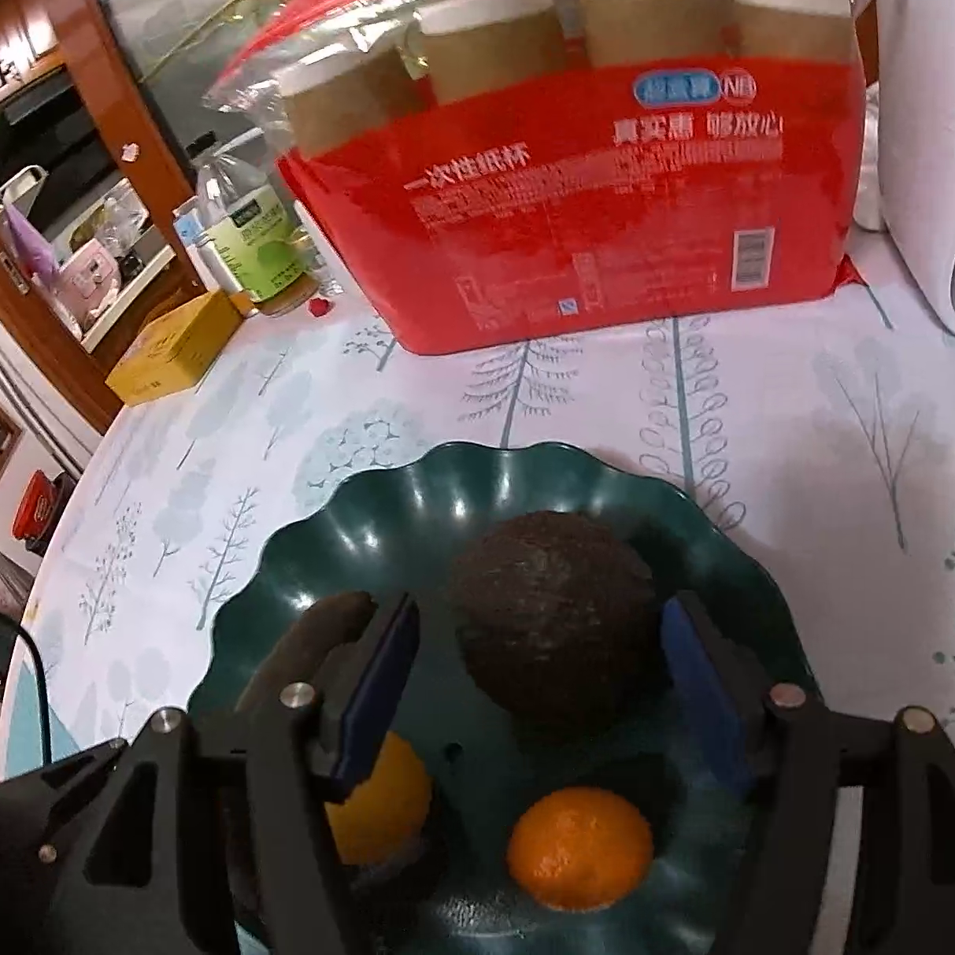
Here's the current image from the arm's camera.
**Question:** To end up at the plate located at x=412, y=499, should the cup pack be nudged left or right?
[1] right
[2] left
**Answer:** 2

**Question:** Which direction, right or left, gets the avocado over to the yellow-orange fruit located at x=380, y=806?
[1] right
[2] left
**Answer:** 2

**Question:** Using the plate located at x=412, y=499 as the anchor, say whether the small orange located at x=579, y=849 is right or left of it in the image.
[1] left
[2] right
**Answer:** 2

